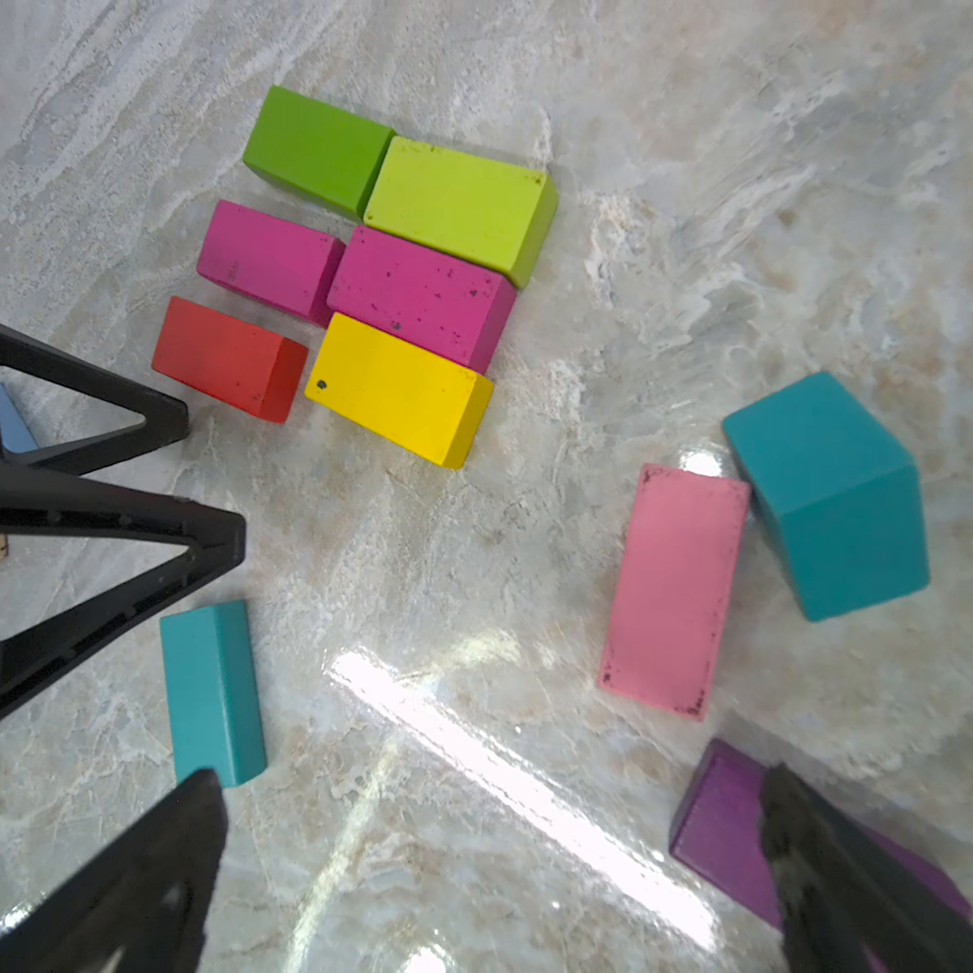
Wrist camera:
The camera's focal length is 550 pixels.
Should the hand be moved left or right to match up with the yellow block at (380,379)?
left
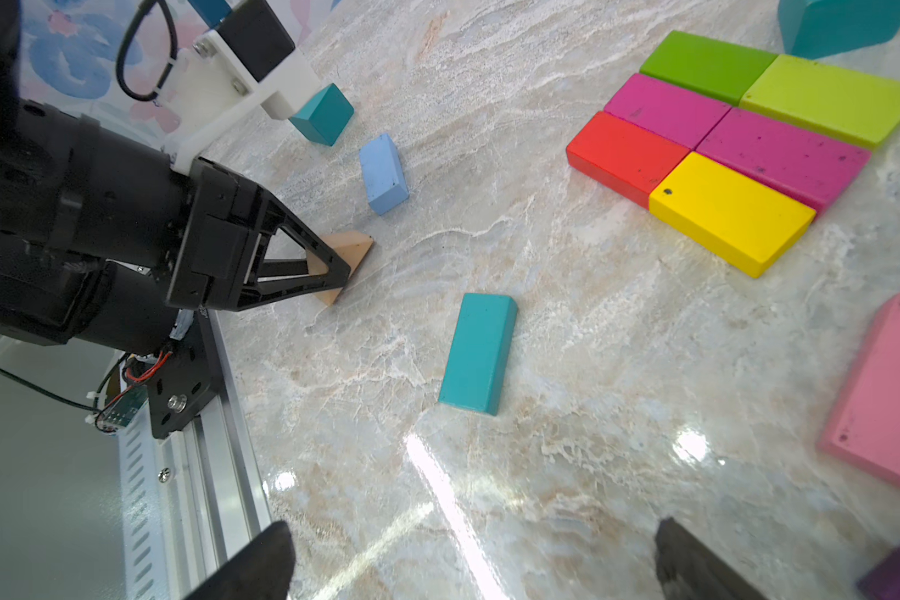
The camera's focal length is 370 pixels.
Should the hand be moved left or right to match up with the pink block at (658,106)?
right
